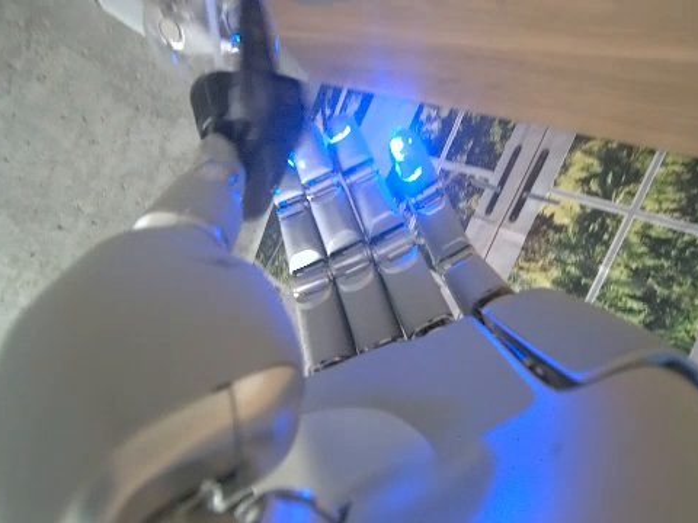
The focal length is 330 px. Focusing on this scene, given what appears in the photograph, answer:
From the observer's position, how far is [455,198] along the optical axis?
611mm

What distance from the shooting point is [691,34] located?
0.931 feet

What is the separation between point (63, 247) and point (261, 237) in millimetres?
441

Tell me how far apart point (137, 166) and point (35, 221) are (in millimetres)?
209

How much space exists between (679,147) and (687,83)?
0.12 meters

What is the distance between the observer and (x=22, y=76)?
623mm

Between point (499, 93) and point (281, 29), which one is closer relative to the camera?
point (499, 93)

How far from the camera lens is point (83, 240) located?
0.77 m

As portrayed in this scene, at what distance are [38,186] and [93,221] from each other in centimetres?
10.3

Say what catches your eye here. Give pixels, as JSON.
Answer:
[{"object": "sprayer", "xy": [256, 108]}]

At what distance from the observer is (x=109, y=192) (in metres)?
0.77

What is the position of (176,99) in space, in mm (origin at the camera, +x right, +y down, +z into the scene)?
(-385, -336, 775)

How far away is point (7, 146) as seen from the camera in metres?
0.65

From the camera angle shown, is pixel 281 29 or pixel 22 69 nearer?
pixel 22 69

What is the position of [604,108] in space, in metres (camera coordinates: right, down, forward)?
(0.348, -0.192, 0.422)

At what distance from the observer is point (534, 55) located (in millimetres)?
415

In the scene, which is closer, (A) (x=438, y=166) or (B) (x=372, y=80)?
(A) (x=438, y=166)

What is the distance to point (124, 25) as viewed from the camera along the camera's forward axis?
2.226ft
